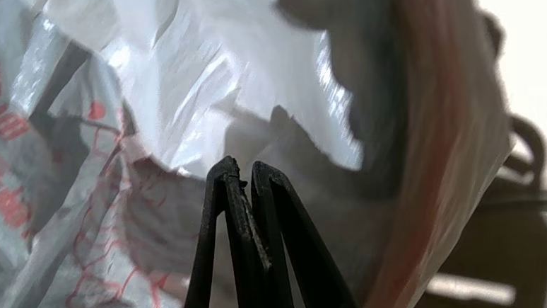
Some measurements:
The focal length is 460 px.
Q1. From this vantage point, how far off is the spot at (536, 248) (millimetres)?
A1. 395 mm

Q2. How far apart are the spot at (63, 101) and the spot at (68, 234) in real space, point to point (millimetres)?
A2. 83 mm

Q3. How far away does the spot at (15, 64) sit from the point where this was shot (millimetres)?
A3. 232 mm

